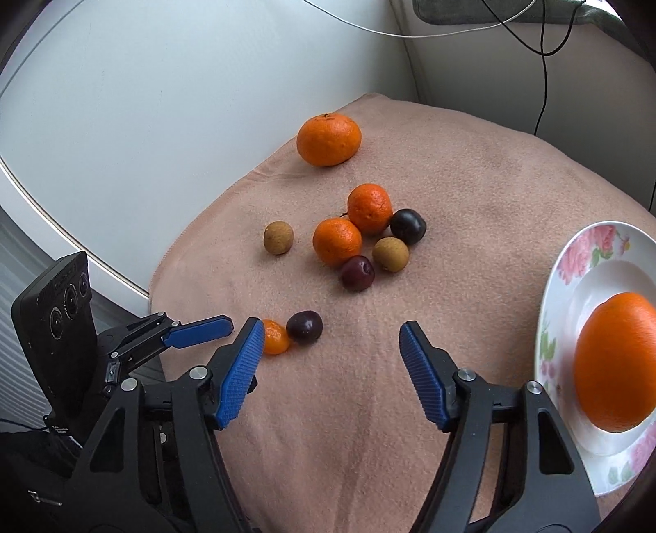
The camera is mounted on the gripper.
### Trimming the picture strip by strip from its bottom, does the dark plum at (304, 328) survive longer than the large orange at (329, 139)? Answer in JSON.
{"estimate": "no"}

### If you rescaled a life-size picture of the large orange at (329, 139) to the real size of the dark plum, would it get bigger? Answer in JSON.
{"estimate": "no"}

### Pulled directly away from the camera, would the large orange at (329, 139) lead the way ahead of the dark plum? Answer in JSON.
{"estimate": "yes"}

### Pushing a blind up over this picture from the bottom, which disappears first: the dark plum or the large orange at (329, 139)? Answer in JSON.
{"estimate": "the dark plum"}

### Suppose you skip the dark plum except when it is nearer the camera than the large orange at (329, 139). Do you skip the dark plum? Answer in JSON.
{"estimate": "no"}

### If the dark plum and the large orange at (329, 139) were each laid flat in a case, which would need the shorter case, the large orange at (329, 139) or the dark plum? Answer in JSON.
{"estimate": "the dark plum"}

